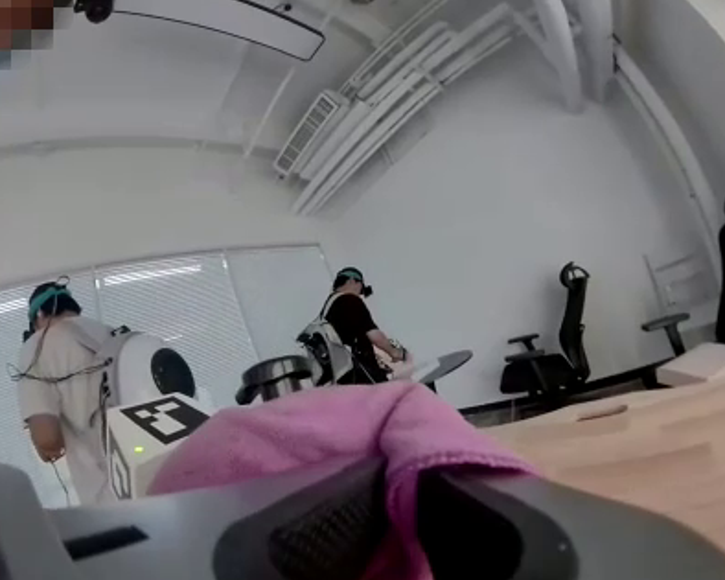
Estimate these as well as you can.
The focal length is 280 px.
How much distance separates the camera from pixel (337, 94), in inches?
Maybe 82.0 inches.
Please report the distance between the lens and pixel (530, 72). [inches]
It's roughly 63.8 inches from the lens.
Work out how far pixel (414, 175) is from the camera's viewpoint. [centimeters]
I'd say 247.9 centimeters.
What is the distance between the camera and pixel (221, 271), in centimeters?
Roughly 235.3 centimeters from the viewpoint.
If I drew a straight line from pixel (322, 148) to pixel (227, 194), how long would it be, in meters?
Just about 1.050 meters.
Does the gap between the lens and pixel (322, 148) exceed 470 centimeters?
no
